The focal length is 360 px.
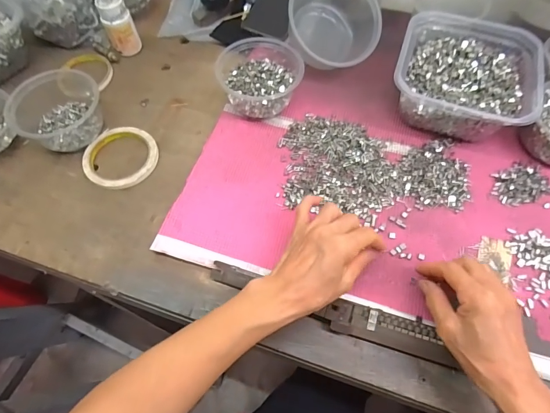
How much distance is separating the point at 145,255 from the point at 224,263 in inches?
4.06

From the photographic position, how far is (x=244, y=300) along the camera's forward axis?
0.329 m

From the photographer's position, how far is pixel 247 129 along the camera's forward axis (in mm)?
502

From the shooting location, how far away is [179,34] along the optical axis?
0.604 meters

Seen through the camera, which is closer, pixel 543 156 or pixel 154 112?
pixel 543 156

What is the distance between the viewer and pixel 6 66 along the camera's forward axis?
21.25 inches

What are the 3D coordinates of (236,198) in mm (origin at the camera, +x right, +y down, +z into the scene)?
(-48, -10, 453)

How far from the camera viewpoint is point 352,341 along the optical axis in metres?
0.381

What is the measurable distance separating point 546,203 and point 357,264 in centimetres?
27.4

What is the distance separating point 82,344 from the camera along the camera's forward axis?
1042 mm

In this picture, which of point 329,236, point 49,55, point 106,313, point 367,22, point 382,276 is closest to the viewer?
point 329,236

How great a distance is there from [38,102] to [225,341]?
17.18 inches

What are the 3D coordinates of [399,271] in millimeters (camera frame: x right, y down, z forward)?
(140, 74, 401)

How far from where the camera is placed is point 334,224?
361 millimetres

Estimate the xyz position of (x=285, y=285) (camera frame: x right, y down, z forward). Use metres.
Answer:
(0.010, 0.073, 0.328)

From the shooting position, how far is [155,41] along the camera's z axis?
59.9 cm

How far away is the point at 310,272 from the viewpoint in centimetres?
32.8

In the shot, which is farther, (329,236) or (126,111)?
(126,111)

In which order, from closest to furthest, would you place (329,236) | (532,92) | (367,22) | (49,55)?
(329,236), (532,92), (367,22), (49,55)

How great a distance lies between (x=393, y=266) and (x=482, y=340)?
4.86 inches

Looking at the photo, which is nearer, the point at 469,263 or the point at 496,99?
the point at 469,263

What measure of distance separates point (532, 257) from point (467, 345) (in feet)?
0.567

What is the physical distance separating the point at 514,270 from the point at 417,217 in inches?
4.65
